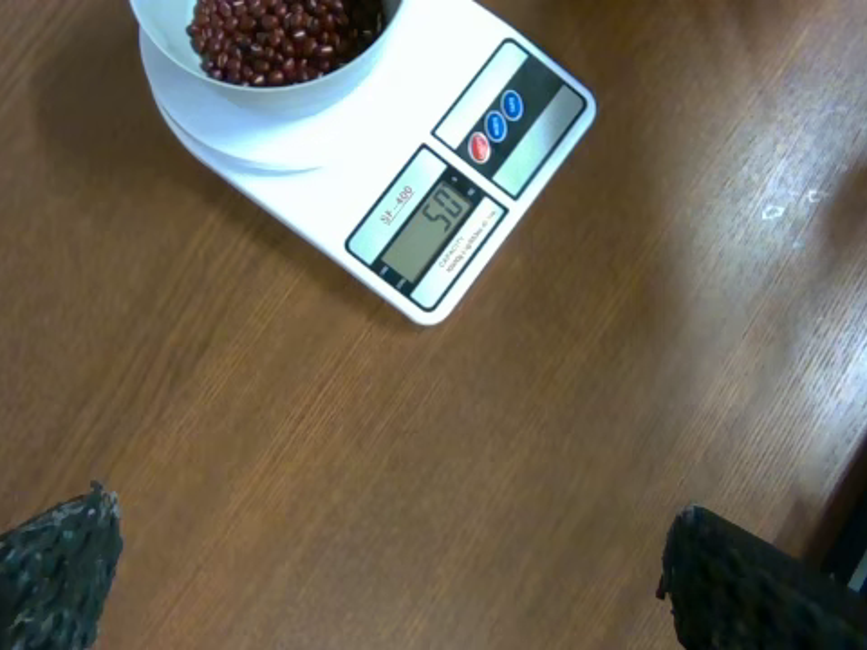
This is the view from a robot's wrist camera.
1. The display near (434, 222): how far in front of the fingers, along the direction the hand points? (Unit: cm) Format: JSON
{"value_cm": 21.8}
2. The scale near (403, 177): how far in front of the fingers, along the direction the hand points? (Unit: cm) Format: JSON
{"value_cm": 22.7}
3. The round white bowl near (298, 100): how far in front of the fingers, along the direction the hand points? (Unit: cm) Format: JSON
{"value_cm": 19.7}
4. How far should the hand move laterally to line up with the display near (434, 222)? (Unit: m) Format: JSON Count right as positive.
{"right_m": 0.017}
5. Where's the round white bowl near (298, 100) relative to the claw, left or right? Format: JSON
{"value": "left"}
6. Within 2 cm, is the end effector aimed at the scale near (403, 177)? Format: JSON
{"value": true}
